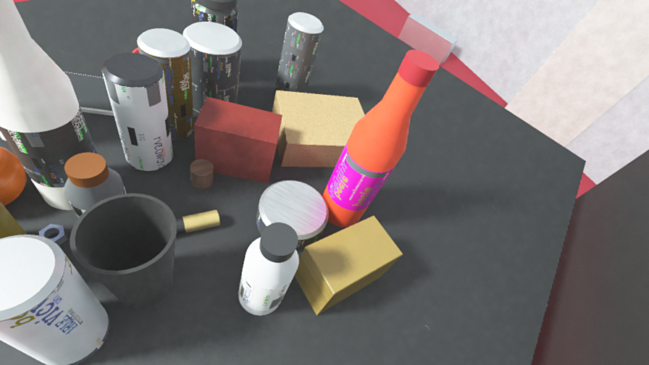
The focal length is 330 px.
What depth does the camera see the bottle @ column 269, row 269 at? Roughly is fine.
The image puts the bottle @ column 269, row 269 at a depth of 11 in.
Please compare the can @ column 298, row 52 and the nut @ column 54, row 229 and say which is nearer to the camera.
Of the can @ column 298, row 52 and the nut @ column 54, row 229, nearest the camera position is the nut.
In this picture, how far from the camera is the cup @ column 128, row 245? Roughly is fine.
Measured from the camera, the cup @ column 128, row 245 is 12 in away.
More than 6 in between the camera and the spot at pixel column 361, row 285? Answer yes or no.
yes
Please report the distance between the lens and the spot at pixel column 173, row 49. Roughly is fine.
The spot at pixel column 173, row 49 is at a depth of 14 in.
Give me the direct distance from the can @ column 298, row 52 to the bottle @ column 269, row 269. Roughly is fine.
The distance from the can @ column 298, row 52 to the bottle @ column 269, row 269 is 14 in.
depth from camera for the spot at pixel column 648, row 108
Roughly is fine.
The image puts the spot at pixel column 648, row 108 at a depth of 78 in.
